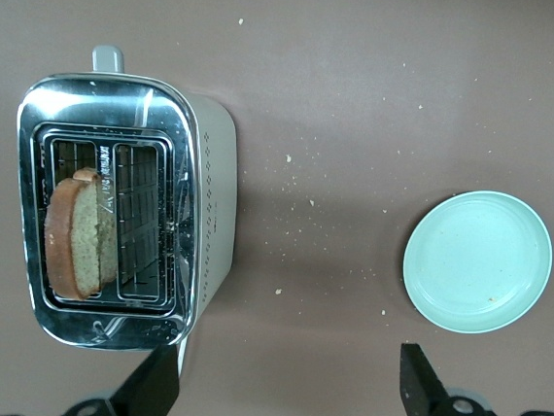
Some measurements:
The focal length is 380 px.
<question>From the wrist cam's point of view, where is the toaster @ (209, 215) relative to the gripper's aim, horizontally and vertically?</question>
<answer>I'd say 3.6 inches left and 1.5 inches up.</answer>
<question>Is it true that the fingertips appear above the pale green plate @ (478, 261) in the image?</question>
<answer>No.</answer>
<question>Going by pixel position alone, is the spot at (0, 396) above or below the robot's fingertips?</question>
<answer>The spot at (0, 396) appears below the robot's fingertips in the image.</answer>
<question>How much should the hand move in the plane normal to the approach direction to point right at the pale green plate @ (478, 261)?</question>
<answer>In the gripper frame, pointing the fingers straight at the pale green plate @ (478, 261) calls for a shift of 9.3 inches right and 1.6 inches down.</answer>
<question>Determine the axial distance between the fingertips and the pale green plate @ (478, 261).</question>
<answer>Roughly 13.8 inches ahead of the tips.</answer>
